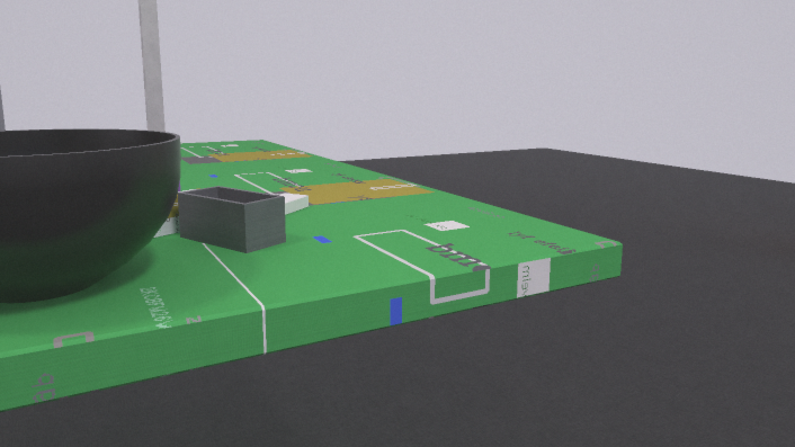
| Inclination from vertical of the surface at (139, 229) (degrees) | 26 |
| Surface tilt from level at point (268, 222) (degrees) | 90 |
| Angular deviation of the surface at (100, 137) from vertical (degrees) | 1 |
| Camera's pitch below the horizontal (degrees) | 13 |
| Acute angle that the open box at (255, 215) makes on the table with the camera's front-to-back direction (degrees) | 54 |
